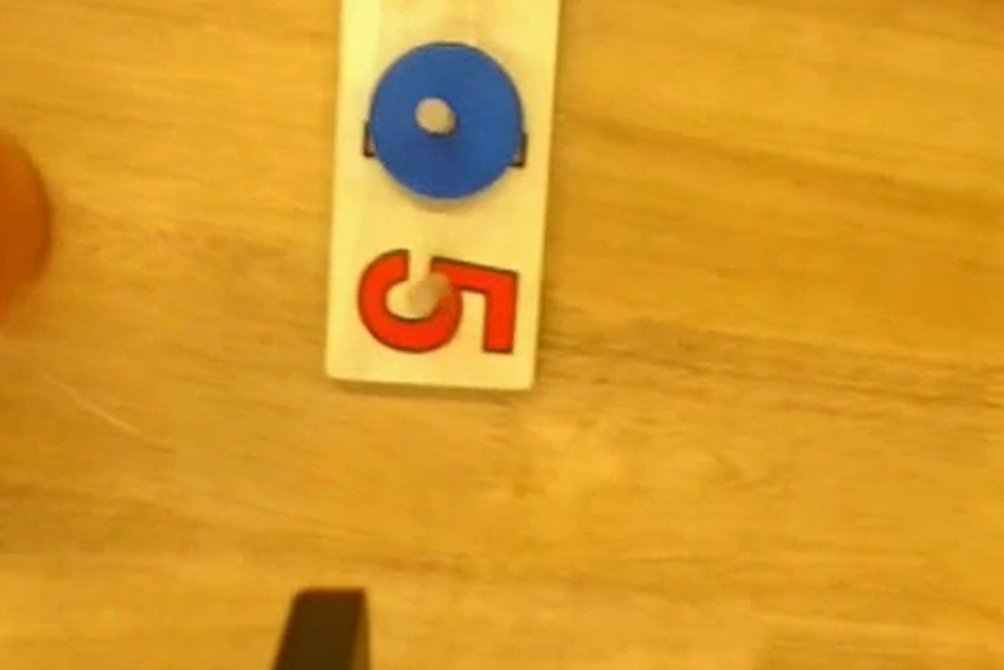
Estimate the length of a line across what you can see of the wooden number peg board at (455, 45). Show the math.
Physical span ≈ 5.6 cm
Endpoints: (338, 41), (558, 50)
Span in pixels = sqrt((558 - 338)^2 + (50 - 41)^2) = 220 px
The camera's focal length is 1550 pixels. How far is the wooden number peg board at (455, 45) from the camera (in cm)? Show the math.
Distance = focal length * physical span / span in pixels = 1550 * 5.6 / 220 = 39.5 cm
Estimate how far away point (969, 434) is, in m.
0.417
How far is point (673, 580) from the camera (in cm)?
42.6
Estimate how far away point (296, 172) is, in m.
0.408
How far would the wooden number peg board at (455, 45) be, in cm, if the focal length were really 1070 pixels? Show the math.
Distance = focal length * physical span / span in pixels = 1070 * 5.6 / 220 = 27.2 cm
